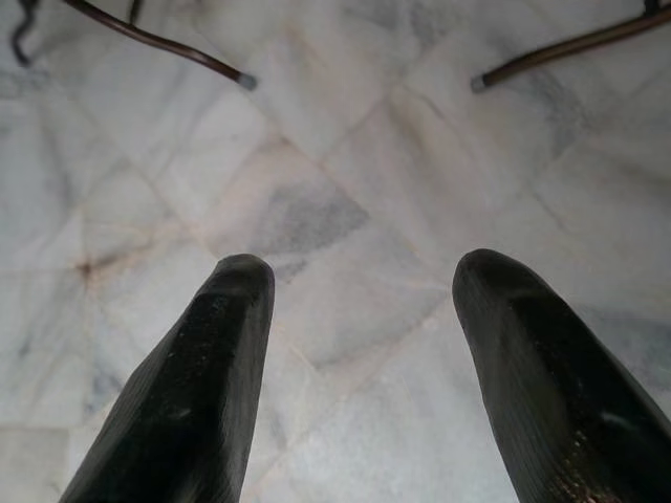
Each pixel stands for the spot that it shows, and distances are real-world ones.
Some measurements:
**Question:** how far is it the spot at x=376, y=38 to the spot at x=442, y=476
**Answer:** 751mm

**Question:** The spot at x=41, y=308 from the spot at x=66, y=211, distance?
**Answer:** 207mm

**Question:** What's the depth to the spot at x=419, y=362?
**Answer:** 650mm

**Question:** How far does the spot at x=376, y=38 lie from the point of view of this shot?
**Answer:** 795mm

**Question:** Given the spot at x=19, y=163 and the spot at x=442, y=476, return the one farther from the camera.
**Answer:** The spot at x=19, y=163

**Question:** How far do you reckon the spot at x=82, y=124 is from the spot at x=419, y=362?
**Answer:** 857mm

**Question:** In this picture, how far from the camera is the spot at x=41, y=308?
**Answer:** 879mm

